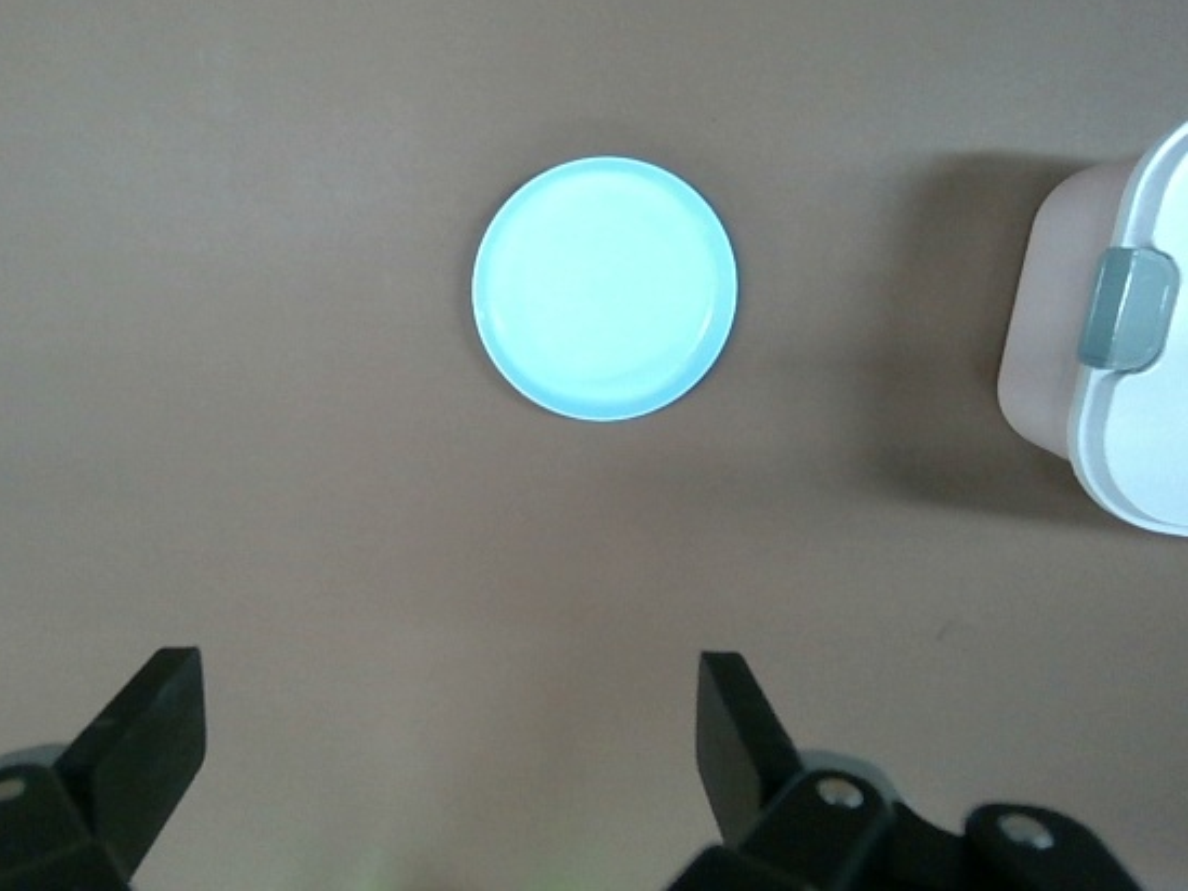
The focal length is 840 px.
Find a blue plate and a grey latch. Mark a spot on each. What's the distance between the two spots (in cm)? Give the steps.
Blue plate: at (604, 288), depth ≈ 60.4 cm
Grey latch: at (1126, 308), depth ≈ 44.2 cm
Gap in the image plane ≈ 26.0 cm
Depth gap = 60.4 - 44.2 = 16.2 cm
Straight-line distance = √(gap in the image plane² + depth gap²) = √(26.0² + 16.2²) = 30.6 cm
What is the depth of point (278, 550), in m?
0.655
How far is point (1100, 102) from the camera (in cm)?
57.4
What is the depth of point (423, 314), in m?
0.621
